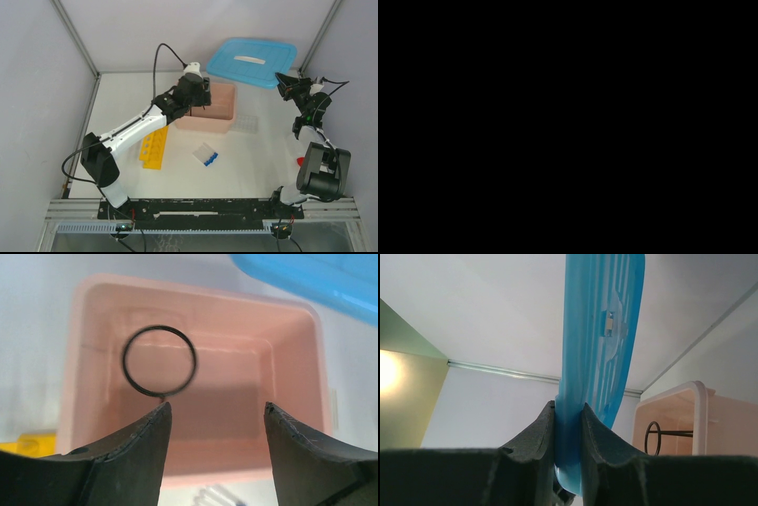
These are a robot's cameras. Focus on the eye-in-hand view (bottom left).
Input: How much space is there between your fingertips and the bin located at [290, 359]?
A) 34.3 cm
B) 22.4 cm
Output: B
